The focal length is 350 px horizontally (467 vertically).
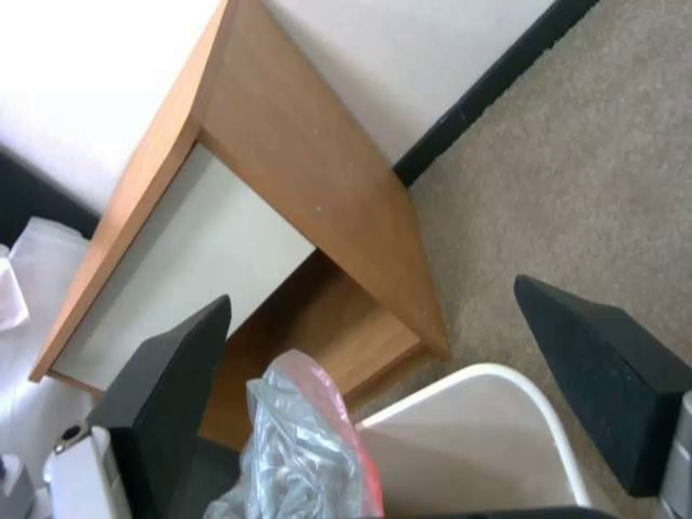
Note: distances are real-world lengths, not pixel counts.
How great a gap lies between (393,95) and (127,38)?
44.4 centimetres

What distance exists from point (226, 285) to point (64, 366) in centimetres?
25.1

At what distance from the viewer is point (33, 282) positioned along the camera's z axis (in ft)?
1.82

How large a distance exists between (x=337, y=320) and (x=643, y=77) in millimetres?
537

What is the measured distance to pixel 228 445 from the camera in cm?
61.1

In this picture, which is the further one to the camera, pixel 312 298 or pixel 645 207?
pixel 312 298

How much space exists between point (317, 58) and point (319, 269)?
30.8 centimetres

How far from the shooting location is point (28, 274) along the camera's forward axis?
1.820 feet

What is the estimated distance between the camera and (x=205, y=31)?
52.4 centimetres

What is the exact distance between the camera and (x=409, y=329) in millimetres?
521

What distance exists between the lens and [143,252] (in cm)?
36.1

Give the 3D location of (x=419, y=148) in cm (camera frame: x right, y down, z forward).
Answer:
(14.7, -16.4, 71.0)

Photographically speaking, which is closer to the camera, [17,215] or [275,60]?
[275,60]

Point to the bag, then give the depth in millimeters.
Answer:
[303, 439], 250 millimeters

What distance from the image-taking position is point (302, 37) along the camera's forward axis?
57.8 cm

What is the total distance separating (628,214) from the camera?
0.44 metres

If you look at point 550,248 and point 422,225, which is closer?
point 550,248

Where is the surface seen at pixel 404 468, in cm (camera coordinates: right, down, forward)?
(5.2, 14.3, 31.2)
